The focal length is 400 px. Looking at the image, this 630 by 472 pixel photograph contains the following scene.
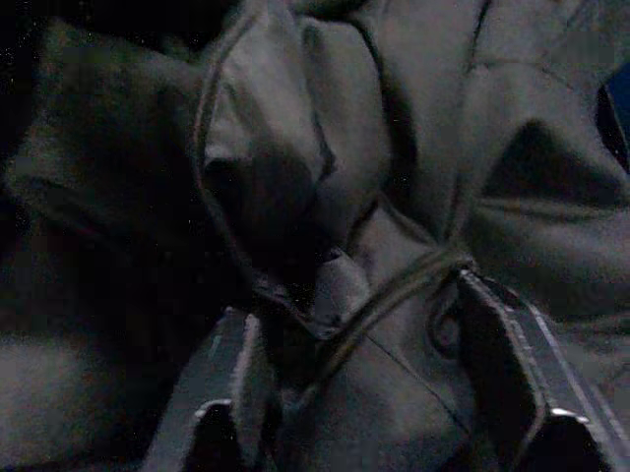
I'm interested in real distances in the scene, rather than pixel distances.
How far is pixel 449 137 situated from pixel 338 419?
0.246ft

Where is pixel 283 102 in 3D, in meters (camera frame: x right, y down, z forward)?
(-0.007, -0.025, 0.076)

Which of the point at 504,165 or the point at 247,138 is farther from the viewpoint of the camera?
the point at 504,165

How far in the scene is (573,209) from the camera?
0.11 m

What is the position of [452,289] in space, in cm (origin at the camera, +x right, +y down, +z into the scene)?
(3.5, 1.4, 10.4)

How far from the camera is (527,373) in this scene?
0.07m

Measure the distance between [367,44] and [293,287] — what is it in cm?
6.3

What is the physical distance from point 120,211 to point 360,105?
62 mm

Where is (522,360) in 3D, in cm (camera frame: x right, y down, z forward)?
(3.7, 2.3, 7.3)

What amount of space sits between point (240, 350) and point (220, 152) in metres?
0.04

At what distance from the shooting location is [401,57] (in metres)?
0.10

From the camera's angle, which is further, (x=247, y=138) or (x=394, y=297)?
(x=394, y=297)

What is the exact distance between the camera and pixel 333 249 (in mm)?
100

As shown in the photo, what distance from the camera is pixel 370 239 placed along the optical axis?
0.11 meters

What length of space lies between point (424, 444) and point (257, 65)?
9.1 centimetres

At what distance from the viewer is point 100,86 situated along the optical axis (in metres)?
0.09

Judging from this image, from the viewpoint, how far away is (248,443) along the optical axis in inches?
2.94

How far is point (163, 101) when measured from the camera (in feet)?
0.26

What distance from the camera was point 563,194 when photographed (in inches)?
4.37

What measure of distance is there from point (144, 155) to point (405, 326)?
7.3 centimetres
